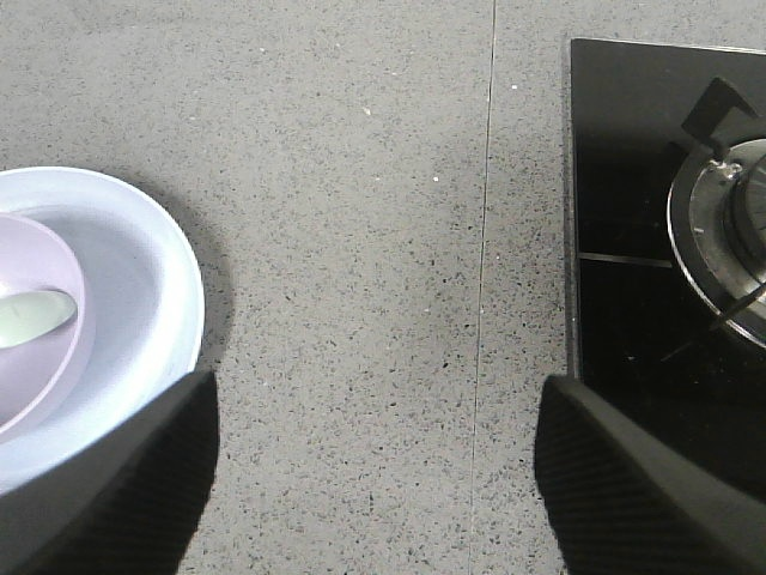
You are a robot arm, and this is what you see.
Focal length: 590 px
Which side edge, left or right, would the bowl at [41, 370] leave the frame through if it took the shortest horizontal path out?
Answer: left
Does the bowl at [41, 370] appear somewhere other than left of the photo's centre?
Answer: no
